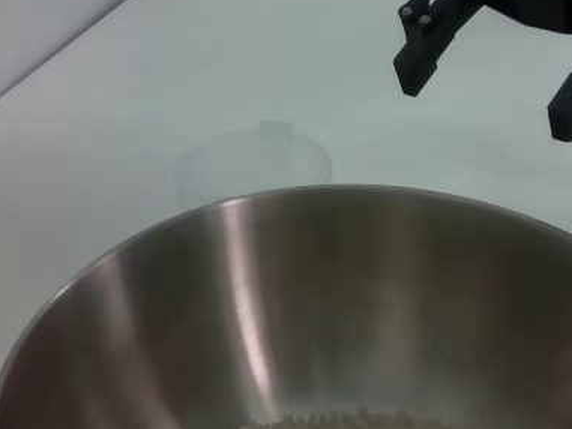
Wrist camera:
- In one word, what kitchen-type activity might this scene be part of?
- Cooking
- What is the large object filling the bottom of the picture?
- A shiny metal bowl or pot
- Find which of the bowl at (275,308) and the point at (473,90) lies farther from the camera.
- the point at (473,90)
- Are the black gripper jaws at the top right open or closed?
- Open
